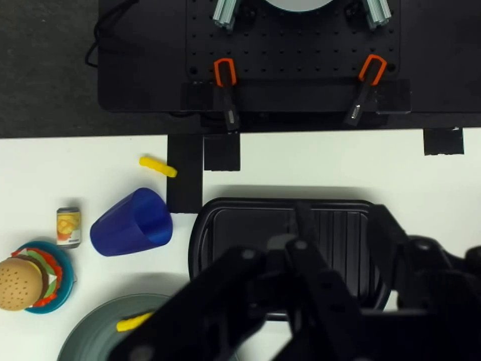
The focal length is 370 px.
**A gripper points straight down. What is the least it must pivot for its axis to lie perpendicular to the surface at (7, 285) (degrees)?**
~5°

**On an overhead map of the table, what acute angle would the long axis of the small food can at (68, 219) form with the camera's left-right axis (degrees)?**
~90°

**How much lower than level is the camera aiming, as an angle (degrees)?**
~79°

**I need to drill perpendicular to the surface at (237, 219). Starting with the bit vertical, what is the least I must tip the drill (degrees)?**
~3°

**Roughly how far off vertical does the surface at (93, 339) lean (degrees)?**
~55°

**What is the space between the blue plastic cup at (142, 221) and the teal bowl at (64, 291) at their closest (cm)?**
~7.3 cm

